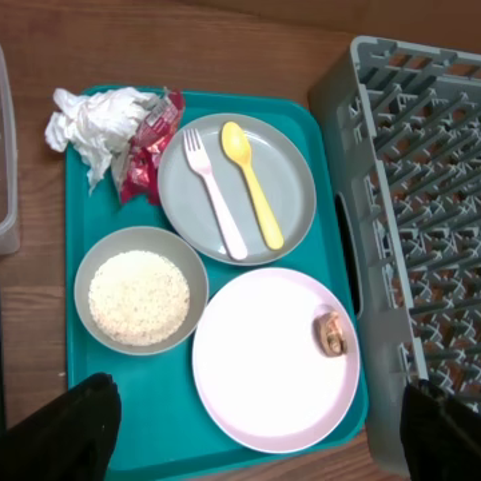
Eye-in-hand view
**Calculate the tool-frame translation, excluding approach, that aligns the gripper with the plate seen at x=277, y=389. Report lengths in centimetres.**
Right 1.6 centimeters / down 26.8 centimeters

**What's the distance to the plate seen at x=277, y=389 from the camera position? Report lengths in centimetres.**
45.6 centimeters

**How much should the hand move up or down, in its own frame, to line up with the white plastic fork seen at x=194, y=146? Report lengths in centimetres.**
Down 4.9 centimeters

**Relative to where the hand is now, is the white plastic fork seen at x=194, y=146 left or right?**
Left

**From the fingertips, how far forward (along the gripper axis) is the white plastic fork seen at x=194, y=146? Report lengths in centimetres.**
42.3 centimeters

